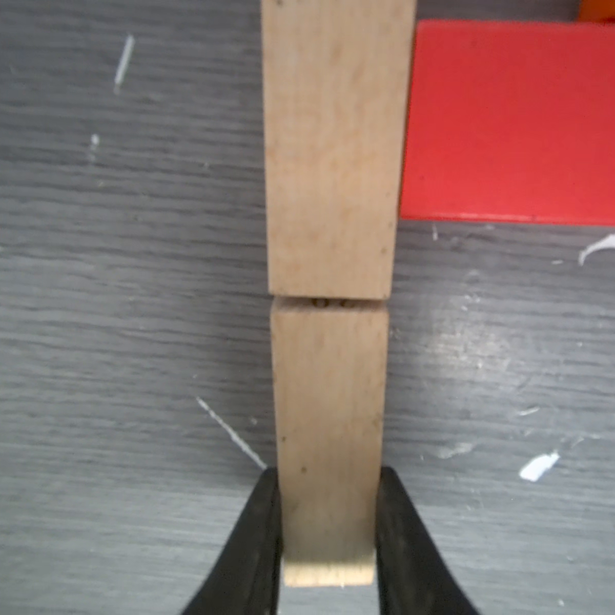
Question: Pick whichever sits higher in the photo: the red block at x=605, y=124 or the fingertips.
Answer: the red block at x=605, y=124

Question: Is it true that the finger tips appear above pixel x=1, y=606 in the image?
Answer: yes

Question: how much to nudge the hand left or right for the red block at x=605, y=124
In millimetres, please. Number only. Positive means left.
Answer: -49

